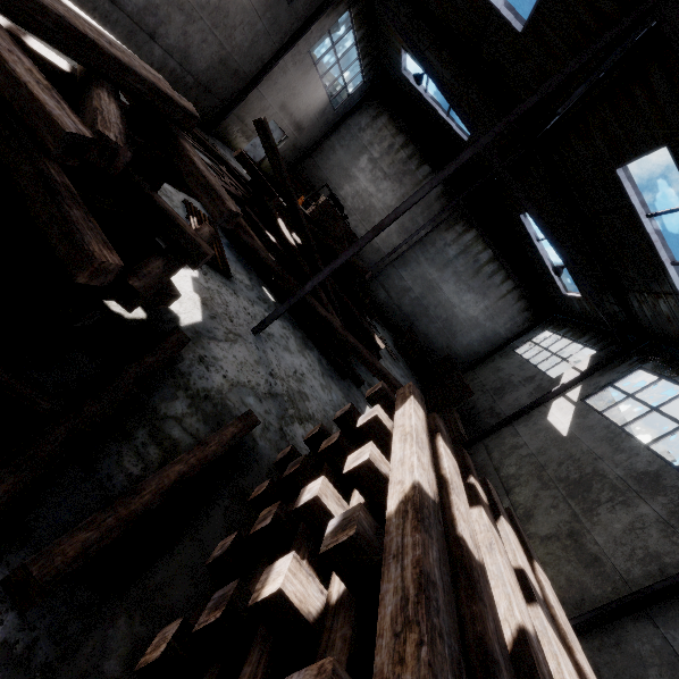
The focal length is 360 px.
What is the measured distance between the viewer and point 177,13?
31.3ft

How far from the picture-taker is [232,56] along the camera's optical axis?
11.9 meters

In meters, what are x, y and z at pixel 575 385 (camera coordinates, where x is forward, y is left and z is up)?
(13.33, -8.67, -1.70)

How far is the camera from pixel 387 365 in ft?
48.3

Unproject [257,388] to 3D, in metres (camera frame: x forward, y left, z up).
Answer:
(5.40, 1.23, -0.74)

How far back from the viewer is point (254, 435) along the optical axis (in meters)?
4.65

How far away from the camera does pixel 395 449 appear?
279 cm

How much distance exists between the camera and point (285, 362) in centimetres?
681

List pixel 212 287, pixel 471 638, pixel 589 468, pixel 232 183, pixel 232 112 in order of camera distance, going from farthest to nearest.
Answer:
pixel 232 112
pixel 232 183
pixel 589 468
pixel 212 287
pixel 471 638

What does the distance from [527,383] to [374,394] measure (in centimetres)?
1436

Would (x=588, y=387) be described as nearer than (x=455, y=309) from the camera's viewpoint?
Yes

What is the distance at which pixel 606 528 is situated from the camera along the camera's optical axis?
7.92 m

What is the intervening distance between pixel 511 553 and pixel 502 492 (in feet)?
29.8

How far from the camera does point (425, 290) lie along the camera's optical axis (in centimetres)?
2155

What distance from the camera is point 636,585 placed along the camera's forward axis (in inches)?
261

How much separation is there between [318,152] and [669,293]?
58.5ft

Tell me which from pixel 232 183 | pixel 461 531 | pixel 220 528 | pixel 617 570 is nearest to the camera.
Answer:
pixel 461 531

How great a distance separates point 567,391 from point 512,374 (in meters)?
4.22

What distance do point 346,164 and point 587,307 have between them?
14461 mm

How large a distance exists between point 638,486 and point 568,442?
109 inches

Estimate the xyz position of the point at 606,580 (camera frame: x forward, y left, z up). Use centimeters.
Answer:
(703, -524, -473)

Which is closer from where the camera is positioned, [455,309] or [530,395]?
[530,395]
